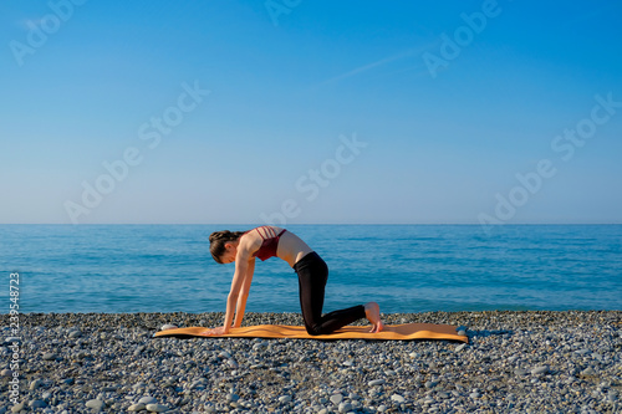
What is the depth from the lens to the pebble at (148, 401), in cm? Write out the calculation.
Edges: (138, 400), (157, 400)
True size across the view ≈ 15.2 cm
Size in the image = 157 - 138 = 19 px
Focal length ≈ 480 px
Distance from the camera = focal length · true size / size in the image = 480 · 15.2 / 19 = 384.0 cm
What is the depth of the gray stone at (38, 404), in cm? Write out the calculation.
Edges: (28, 404), (46, 404)
True size across the view ≈ 15.0 cm
Size in the image = 46 - 28 = 18 px
Distance from the camera = focal length · true size / size in the image = 480 · 15.0 / 18 = 400.0 cm
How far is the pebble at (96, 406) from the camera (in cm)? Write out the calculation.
Edges: (85, 405), (105, 405)
True size across the view ≈ 15.9 cm
Size in the image = 105 - 85 = 20 px
Distance from the camera = focal length · true size / size in the image = 480 · 15.9 / 20 = 381.6 cm
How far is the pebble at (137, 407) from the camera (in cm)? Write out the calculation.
Edges: (127, 410), (145, 404)
True size across the view ≈ 14.8 cm
Size in the image = √((145 - 127)² + (410 - 404)²) = 19 px
Distance from the camera = focal length · true size / size in the image = 480 · 14.8 / 19 = 373.9 cm
